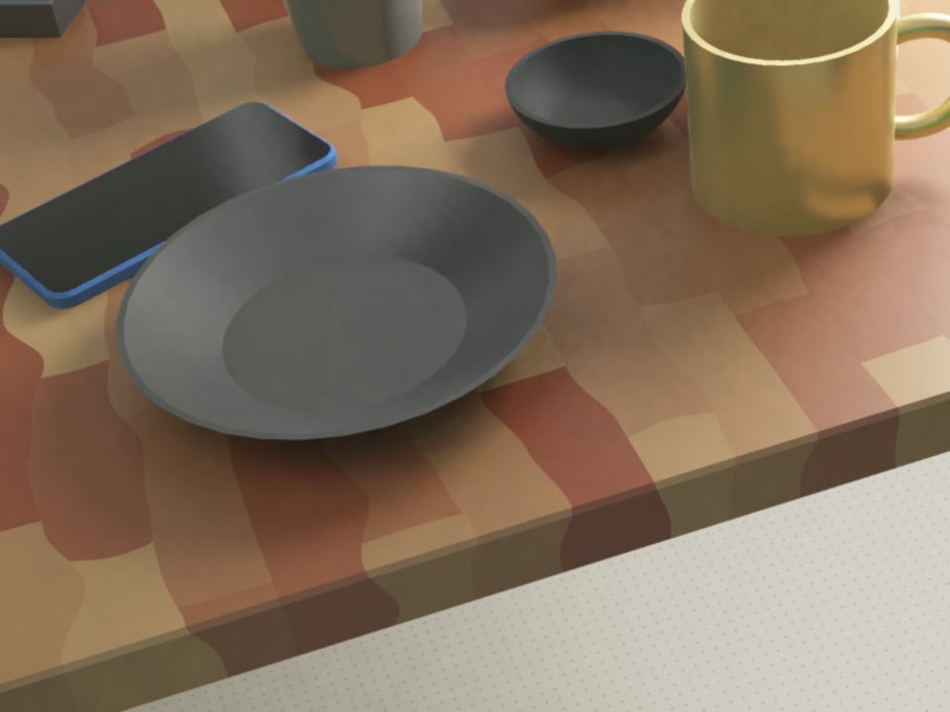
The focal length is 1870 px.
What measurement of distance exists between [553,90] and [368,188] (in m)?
0.114

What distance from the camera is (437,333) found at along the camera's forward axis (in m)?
0.731

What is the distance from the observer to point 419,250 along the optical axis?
771mm

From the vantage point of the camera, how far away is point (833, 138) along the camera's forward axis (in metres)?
0.730

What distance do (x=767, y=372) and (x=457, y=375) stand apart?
115 mm

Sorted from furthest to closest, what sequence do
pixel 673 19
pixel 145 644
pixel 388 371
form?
pixel 673 19 > pixel 388 371 > pixel 145 644

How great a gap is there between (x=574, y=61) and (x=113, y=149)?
21.9cm

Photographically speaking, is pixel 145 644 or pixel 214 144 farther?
pixel 214 144

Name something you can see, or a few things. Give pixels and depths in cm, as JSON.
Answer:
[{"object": "bowl", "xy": [597, 88], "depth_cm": 85.5}, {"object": "plate", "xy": [336, 302], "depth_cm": 75.5}]

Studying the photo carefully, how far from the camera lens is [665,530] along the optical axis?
670mm

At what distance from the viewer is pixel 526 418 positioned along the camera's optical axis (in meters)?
0.691

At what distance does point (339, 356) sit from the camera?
0.727m

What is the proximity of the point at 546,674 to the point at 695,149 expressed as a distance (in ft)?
2.677

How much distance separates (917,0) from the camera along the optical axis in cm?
89.1

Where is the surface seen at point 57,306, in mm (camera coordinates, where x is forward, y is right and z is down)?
(779, -174, -21)

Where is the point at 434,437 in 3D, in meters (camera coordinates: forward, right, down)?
(0.690, -0.015, 0.030)

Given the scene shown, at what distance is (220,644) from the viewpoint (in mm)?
637

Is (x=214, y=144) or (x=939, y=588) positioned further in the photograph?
(x=939, y=588)
